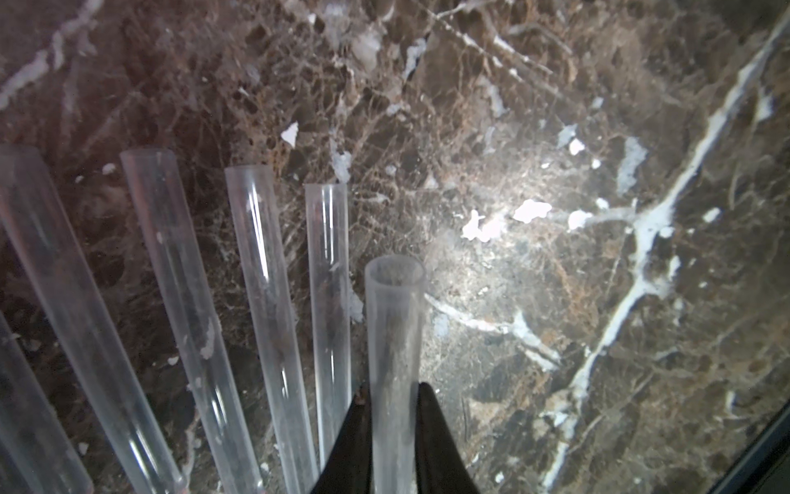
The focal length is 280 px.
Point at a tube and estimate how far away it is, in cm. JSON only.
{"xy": [149, 165], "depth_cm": 10.6}
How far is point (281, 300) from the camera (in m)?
0.116
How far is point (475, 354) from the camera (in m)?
0.123
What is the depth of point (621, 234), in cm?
11.5
